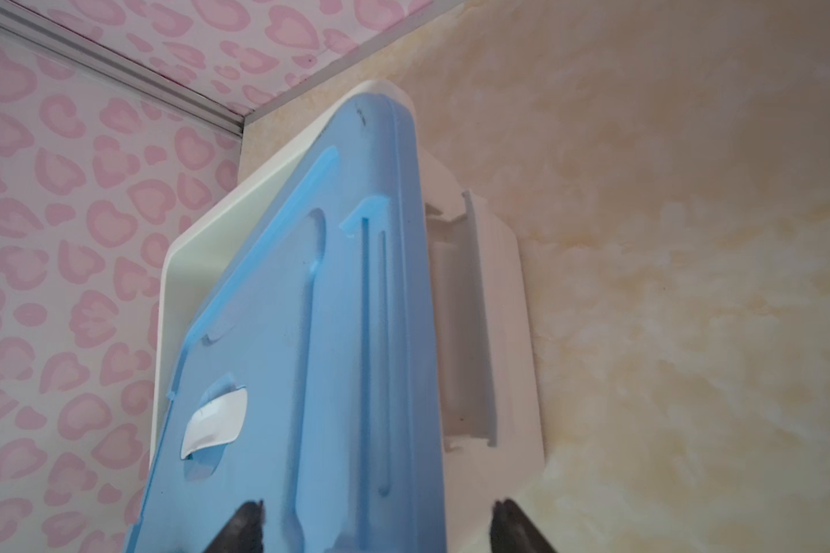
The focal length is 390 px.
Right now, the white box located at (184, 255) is 0.361 metres from the gripper tips.
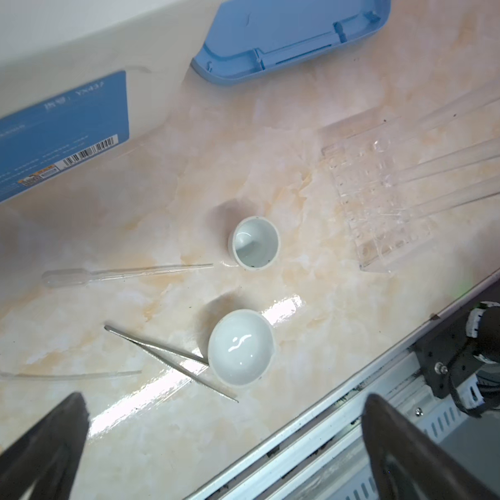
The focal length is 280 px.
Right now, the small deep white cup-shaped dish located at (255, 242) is 0.181 metres from the gripper tips.
